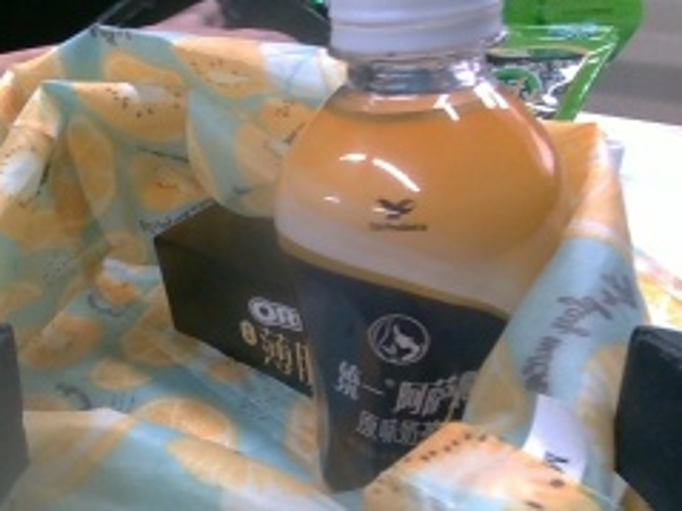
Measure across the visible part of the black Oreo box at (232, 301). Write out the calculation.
True span ≈ 7.0 cm
Edges: (209, 205), (248, 363)
Span in the image = √((248 − 209)² + (363 − 205)²) = 163 px
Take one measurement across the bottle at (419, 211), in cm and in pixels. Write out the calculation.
True span ≈ 5.3 cm
Edges: (281, 238), (559, 185)
Span in the image = √((559 − 281)² + (238 − 185)²) = 283 px
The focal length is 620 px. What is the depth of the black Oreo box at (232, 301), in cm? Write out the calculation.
Distance from the camera = focal length × true span ÷ span in the image = 620 × 7.0 ÷ 163 = 26.6 cm
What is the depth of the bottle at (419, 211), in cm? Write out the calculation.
Distance from the camera = focal length × true span ÷ span in the image = 620 × 5.3 ÷ 283 = 11.6 cm
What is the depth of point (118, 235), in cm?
27.3
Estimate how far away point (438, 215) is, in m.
0.108
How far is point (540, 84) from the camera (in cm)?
38.0
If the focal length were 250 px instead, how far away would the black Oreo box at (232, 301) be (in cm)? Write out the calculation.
Distance from the camera = focal length × true span ÷ span in the image = 250 × 7.0 ÷ 163 = 10.7 cm
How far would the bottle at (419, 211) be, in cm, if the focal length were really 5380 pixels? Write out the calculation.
Distance from the camera = focal length × true span ÷ span in the image = 5380 × 5.3 ÷ 283 = 100.8 cm
